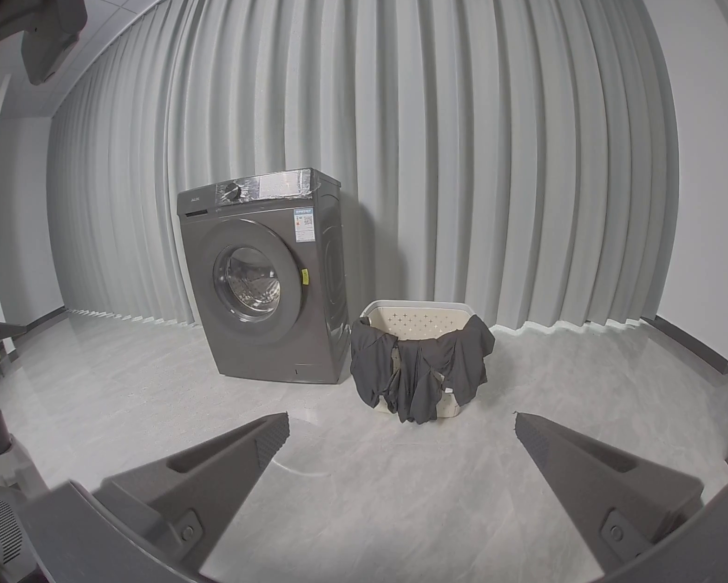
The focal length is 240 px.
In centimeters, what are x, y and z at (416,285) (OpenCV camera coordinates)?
(28.5, -3.2, 129.5)

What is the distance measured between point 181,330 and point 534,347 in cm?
235.5

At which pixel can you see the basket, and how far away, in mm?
[419, 320], 922 mm

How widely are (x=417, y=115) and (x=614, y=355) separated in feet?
5.468

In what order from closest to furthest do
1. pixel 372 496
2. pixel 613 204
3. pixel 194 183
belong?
pixel 372 496 < pixel 613 204 < pixel 194 183

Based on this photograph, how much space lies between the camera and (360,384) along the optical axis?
0.742m

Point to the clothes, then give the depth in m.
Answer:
[419,370], 0.666 m

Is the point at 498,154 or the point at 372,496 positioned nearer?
the point at 372,496

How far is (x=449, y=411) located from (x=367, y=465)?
32.6 cm

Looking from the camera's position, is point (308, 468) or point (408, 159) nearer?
point (308, 468)

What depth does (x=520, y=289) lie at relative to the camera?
1.179 meters

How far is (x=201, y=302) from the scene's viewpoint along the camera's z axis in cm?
93.5

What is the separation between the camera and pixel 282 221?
792 mm

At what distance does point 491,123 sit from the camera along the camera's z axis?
958 mm

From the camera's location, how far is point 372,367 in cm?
69.4

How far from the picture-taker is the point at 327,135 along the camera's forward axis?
3.687 feet

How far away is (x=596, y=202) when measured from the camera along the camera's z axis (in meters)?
0.936

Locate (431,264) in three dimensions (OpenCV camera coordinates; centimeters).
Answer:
(35.9, -14.5, 125.9)

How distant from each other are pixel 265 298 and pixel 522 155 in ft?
4.670
